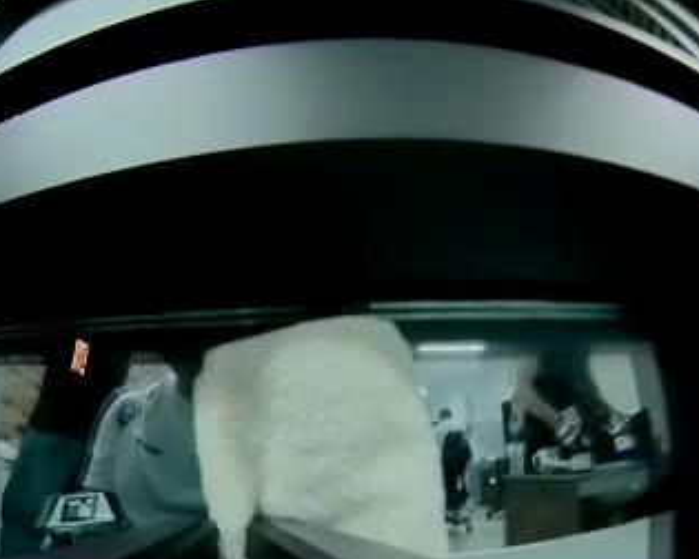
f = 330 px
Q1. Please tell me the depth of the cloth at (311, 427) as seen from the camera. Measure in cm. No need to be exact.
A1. 9 centimeters.

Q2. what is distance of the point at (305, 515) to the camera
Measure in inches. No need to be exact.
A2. 3 inches.

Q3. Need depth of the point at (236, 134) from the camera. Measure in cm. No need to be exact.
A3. 9 centimeters.

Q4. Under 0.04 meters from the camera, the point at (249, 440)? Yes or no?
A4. No.

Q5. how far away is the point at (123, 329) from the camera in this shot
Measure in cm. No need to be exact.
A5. 16 centimeters.

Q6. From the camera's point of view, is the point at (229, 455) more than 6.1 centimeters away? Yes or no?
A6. Yes.

